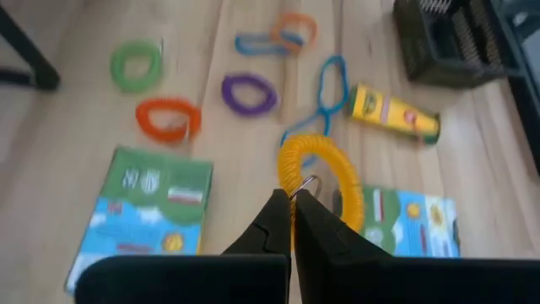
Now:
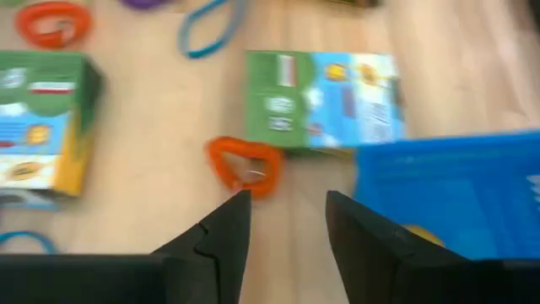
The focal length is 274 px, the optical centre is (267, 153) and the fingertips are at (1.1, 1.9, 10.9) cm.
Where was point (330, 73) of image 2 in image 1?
[411, 211]
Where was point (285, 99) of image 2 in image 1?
[378, 230]
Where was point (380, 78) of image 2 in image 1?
[446, 219]
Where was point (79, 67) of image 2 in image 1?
[207, 177]
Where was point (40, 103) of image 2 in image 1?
[176, 212]
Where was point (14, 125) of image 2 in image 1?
[151, 231]
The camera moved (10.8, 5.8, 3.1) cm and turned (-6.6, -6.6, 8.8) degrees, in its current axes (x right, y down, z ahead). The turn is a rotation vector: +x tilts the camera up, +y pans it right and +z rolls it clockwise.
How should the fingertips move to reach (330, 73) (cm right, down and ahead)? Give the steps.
Match in image 1: (411, 211)
Lens distortion: small
Corrected for the turn = (411, 211) rotated by (6.6, 6.6, -8.8) degrees = (457, 155)
Disparity in x = 457 - 330 = 127 px
Pixels from centre = 457 - 267 = 190 px
Depth = (focal length * move right - pixels from centre * move ahead) / disparity = (274 * 10.8 - 190 * 3.1) / 127 = (2959.2 - 589) / 127 = 2370.2 / 127 = 18.7 cm
Right of the camera = (x - centre x) * depth / focal length = (330 - 267) * 18.7 / 274 = 4.3 cm
Down from the camera = (y - centre y) * depth / focal length = (73 - 153) * 18.7 / 274 = -5.5 cm
Offset = (right, down, depth) - fingertips = (4.3, -5.5, 18.7) - (1.1, 1.9, 10.9) = (3.2, -7.4, 7.8) cm
Would the fingertips close on that exact spot? no
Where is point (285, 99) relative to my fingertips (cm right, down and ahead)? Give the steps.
Match in image 1: (378, 230)
Lens distortion: small
Corrected for the turn = (378, 230) rotated by (6.6, 6.6, -8.8) degrees = (422, 180)
Disparity in x = 422 - 285 = 137 px
Pixels from centre = 422 - 267 = 155 px
Depth = (focal length * move right - pixels from centre * move ahead) / disparity = (274 * 10.8 - 155 * 3.1) / 137 = (2959.2 - 480.5) / 137 = 2478.7 / 137 = 18.1 cm
Right of the camera = (x - centre x) * depth / focal length = (285 - 267) * 18.1 / 274 = 1.2 cm
Down from the camera = (y - centre y) * depth / focal length = (99 - 153) * 18.1 / 274 = -3.6 cm
Offset = (right, down, depth) - fingertips = (1.2, -3.6, 18.1) - (1.1, 1.9, 10.9) = (0.1, -5.5, 7.2) cm
Would the fingertips close on that exact spot? no
